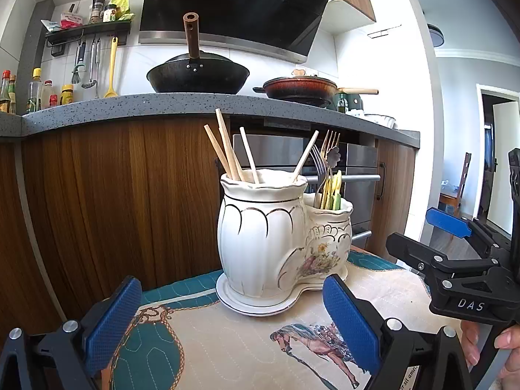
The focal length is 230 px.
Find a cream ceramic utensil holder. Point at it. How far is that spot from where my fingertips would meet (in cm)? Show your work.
Where the fingertips would meet: at (229, 275), depth ≈ 13.1 cm
Cream ceramic utensil holder: at (280, 246), depth ≈ 19.6 cm
Ahead = object depth - fingertip depth = 19.6 - 13.1 = 6.5 cm
Right of the fingertips ≈ 4.5 cm
Down from the fingertips ≈ -0.8 cm
Distance = √(ahead² + right² + down²) = √(6.5² + 4.5² + (-0.8)²) = 7.9 cm
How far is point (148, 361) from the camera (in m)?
0.168
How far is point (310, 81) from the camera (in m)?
0.709
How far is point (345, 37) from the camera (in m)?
1.007
